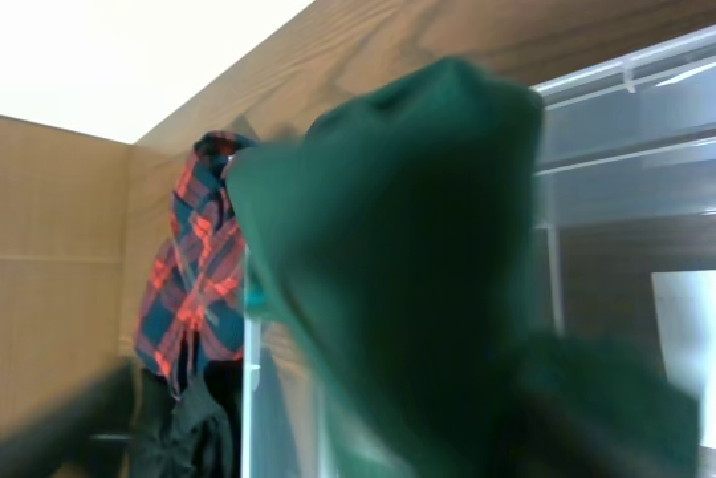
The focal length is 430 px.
you need to point at the black garment at pixel (184,446) - up or down in your camera picture?
down

What's the sideways correction so the jaws line up with the plaid shirt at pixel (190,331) (cm)? No need to be exact.
12 cm to the left

depth from camera for the plaid shirt
[cm] No need to be exact.
42 cm

